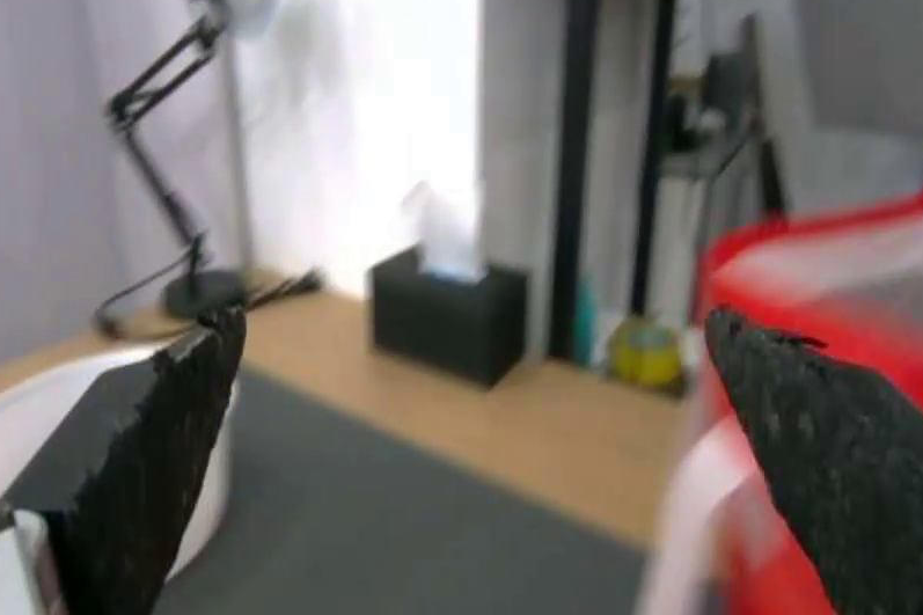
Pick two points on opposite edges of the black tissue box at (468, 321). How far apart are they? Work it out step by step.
Actual span ≈ 22.0 cm
Edges: (373, 299), (525, 334)
Apparent span = √((525 - 373)² + (334 - 299)²) = 156 px
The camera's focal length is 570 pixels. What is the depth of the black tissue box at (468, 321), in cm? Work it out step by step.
Depth = focal length · actual span / apparent span = 570 · 22.0 / 156 = 80.4 cm
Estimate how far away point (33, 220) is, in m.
1.117
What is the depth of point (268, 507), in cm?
56.9
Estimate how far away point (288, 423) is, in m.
0.687
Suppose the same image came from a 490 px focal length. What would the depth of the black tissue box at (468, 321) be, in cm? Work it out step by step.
Depth = focal length · actual span / apparent span = 490 · 22.0 / 156 = 69.1 cm
